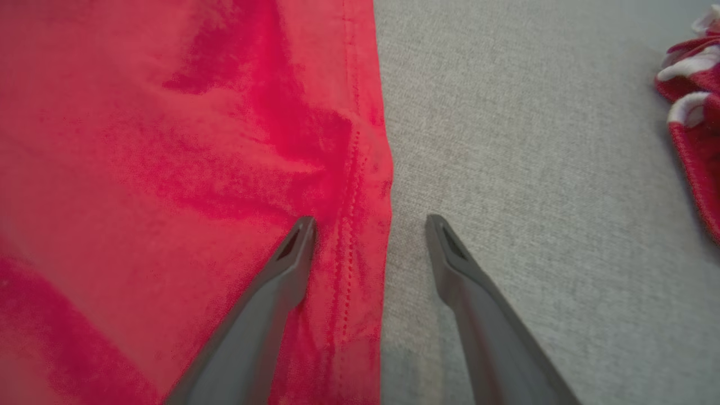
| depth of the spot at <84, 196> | 9.8 cm. |
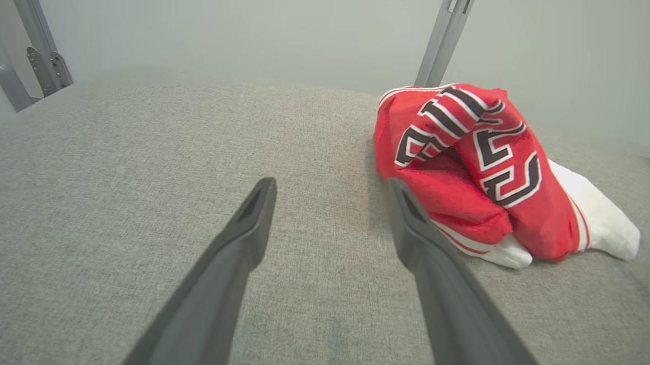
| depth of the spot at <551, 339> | 16.7 cm. |
